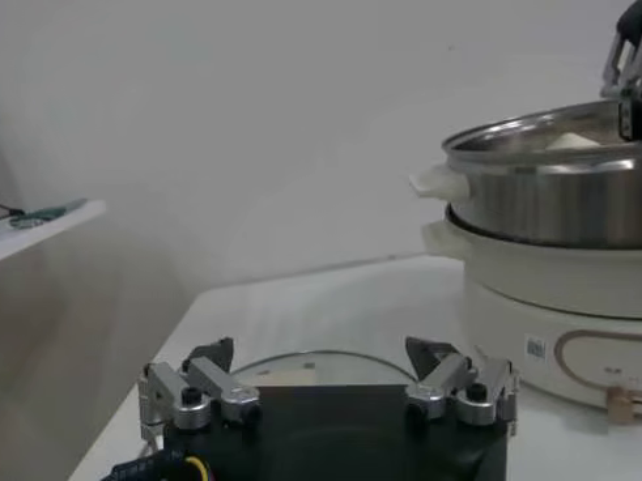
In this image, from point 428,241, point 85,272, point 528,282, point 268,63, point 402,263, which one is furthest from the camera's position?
point 85,272

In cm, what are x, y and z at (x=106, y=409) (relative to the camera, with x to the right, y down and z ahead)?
(-46.7, 36.8, 90.1)

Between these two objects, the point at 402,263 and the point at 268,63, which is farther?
the point at 402,263

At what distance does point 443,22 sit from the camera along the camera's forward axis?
65.3 centimetres

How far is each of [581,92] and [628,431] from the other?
0.523 meters

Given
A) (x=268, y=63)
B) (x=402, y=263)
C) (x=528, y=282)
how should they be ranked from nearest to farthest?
(x=528, y=282), (x=268, y=63), (x=402, y=263)

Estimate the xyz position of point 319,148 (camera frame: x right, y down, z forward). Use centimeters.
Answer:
(-0.3, -15.3, 71.8)

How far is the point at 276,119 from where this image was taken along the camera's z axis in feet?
2.321

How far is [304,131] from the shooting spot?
71.1 centimetres

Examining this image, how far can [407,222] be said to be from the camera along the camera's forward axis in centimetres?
75.0

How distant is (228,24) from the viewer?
0.668m

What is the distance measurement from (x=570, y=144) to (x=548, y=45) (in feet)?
0.927

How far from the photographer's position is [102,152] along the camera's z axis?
738 mm

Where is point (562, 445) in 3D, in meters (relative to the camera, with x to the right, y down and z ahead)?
(0.188, 0.159, 0.340)

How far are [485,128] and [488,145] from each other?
21 millimetres

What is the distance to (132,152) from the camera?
73.5cm

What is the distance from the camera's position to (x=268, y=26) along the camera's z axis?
26.23 inches

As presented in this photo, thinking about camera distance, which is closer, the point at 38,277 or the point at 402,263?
the point at 402,263

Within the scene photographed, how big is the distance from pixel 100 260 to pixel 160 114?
0.305 metres

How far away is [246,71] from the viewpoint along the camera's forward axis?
0.687 meters

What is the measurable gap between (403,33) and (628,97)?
1.386 ft

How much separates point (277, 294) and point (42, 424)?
675 mm

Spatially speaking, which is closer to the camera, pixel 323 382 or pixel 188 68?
pixel 323 382
